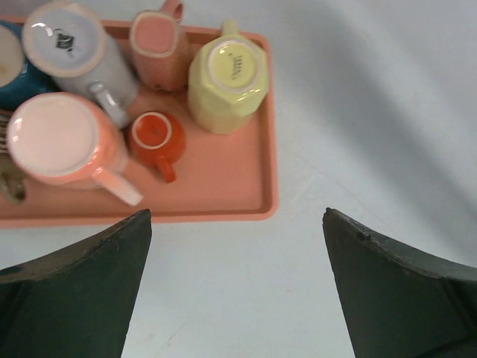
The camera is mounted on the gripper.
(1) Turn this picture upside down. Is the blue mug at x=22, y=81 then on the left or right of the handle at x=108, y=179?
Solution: right
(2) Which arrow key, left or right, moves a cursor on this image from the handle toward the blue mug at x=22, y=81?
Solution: left
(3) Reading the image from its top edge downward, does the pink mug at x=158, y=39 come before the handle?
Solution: yes
